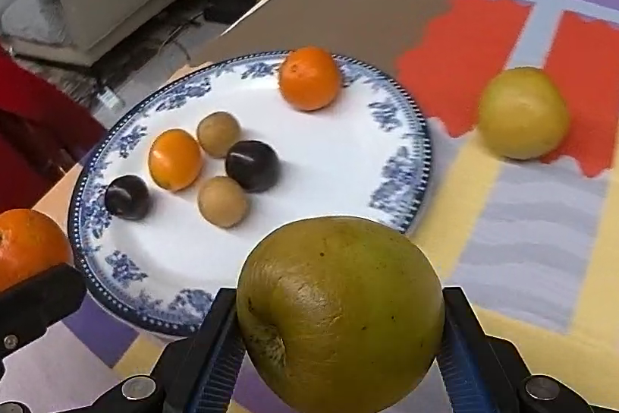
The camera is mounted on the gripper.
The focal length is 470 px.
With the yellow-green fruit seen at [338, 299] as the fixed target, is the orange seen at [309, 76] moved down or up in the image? down
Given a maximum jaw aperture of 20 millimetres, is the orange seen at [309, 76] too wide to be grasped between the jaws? yes
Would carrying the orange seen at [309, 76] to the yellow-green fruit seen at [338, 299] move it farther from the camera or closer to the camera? closer
